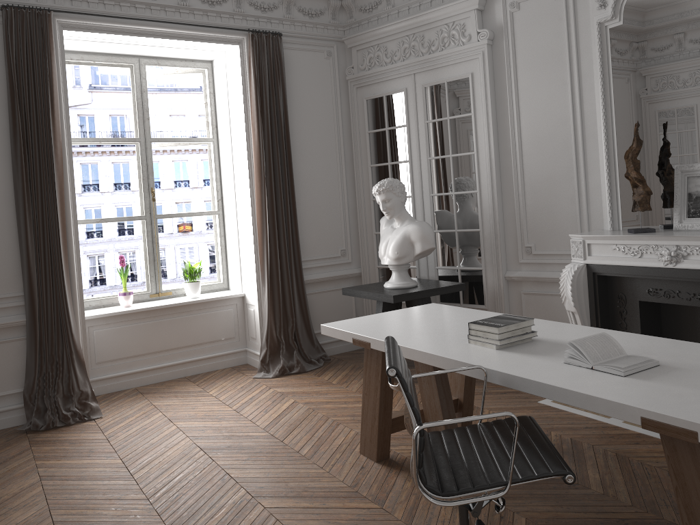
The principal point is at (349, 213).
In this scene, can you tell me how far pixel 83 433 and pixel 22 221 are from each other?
5.26ft

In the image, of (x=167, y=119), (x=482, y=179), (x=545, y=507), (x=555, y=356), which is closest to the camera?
(x=555, y=356)

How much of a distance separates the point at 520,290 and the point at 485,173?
1028 millimetres

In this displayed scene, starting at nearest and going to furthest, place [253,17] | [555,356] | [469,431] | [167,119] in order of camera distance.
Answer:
[469,431] → [555,356] → [253,17] → [167,119]

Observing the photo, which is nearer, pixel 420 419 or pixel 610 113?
pixel 420 419

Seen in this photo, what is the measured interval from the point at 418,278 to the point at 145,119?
9.75ft

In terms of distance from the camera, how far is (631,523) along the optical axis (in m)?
2.62

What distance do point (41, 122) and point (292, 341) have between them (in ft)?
9.08

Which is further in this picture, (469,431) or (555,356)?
(555,356)

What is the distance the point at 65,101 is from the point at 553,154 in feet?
12.7

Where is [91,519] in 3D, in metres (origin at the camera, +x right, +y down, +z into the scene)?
(-1.28, 1.52, 3.00)

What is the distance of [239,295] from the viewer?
5.81m

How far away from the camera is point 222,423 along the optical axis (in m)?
4.24

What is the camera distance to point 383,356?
331 cm

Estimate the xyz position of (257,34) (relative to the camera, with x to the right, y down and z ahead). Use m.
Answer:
(-0.85, -1.64, 5.55)

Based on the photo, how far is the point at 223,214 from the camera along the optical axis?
20.1ft

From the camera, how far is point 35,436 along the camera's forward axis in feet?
13.9

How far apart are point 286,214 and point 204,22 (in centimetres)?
187

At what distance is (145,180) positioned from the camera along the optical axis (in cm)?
572

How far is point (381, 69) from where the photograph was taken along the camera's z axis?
227 inches

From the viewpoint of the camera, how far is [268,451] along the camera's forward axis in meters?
3.69

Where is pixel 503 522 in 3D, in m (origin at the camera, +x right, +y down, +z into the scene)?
(0.69, 1.38, 2.70)

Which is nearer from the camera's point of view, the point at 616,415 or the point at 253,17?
the point at 616,415
